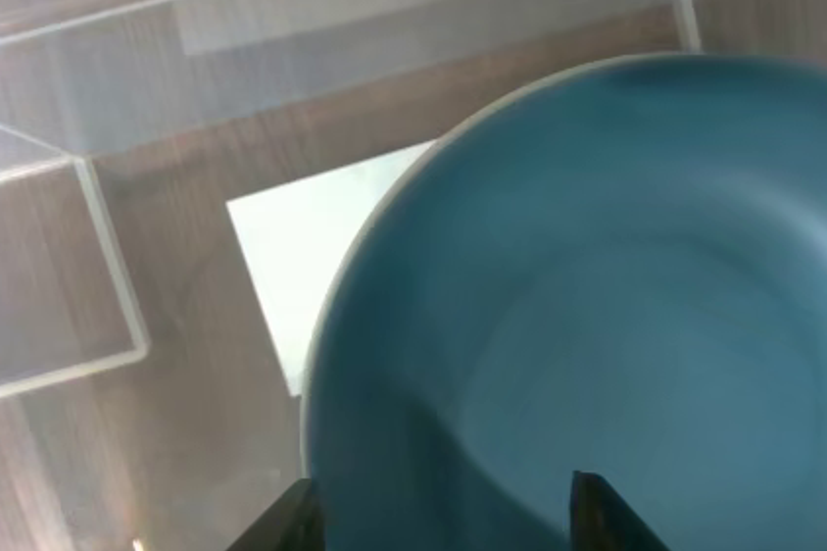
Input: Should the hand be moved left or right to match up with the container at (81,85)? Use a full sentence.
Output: Relative to the end effector, the container at (81,85) falls on the left.
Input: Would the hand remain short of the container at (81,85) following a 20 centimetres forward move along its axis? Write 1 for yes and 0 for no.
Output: 0
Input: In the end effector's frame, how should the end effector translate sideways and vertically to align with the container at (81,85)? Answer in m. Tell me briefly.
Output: You'd move 0.117 metres left and 0.043 metres up.
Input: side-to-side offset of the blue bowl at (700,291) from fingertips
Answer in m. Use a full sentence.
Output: To line the gripper up with the blue bowl at (700,291), it needs to move 0.086 metres right.
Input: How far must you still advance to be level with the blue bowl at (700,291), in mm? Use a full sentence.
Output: The forward offset of the blue bowl at (700,291) from the gripper's fingertips along the tool axis is 114 millimetres.
